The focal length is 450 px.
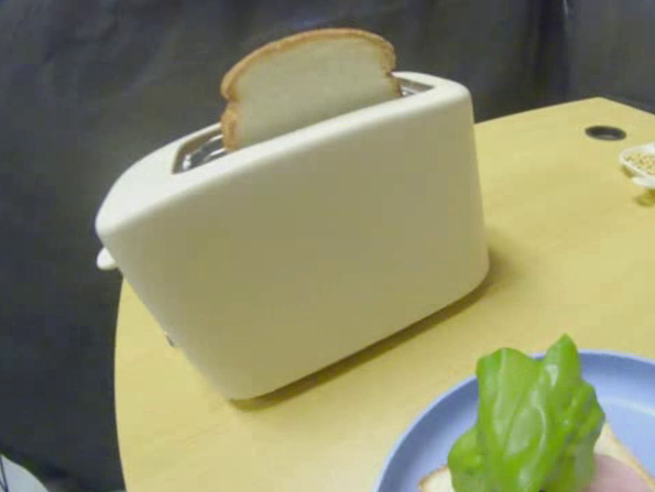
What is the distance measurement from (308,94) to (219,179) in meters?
0.06

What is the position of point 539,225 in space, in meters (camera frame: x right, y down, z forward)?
(0.182, -0.025, 0.360)

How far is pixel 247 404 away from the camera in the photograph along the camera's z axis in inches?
11.74

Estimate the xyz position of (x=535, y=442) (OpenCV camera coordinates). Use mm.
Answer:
(62, 71, 116)

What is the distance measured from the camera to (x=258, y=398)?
29.8 cm

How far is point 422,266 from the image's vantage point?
26.9cm

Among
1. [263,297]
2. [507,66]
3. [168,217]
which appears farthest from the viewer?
[507,66]

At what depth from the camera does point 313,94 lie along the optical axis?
220 mm

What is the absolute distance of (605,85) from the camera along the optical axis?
0.65m

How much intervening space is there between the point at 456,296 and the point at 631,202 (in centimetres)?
22.2

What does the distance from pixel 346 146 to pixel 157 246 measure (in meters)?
0.10

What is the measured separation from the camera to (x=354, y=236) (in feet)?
0.79

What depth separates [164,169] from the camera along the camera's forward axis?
244 millimetres

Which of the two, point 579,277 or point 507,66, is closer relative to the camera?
point 579,277

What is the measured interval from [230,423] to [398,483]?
14.9cm

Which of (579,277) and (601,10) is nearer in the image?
(579,277)

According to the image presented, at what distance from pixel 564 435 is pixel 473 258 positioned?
0.18 metres

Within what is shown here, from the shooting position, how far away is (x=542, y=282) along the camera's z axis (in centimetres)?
30.0

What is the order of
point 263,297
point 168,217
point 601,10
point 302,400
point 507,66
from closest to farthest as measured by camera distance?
point 168,217, point 263,297, point 302,400, point 601,10, point 507,66

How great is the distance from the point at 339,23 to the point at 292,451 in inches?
27.13

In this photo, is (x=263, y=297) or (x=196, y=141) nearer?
(x=263, y=297)

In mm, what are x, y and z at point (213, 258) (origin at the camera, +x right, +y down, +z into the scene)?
(-59, 4, 224)

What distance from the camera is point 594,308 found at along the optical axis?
262 millimetres
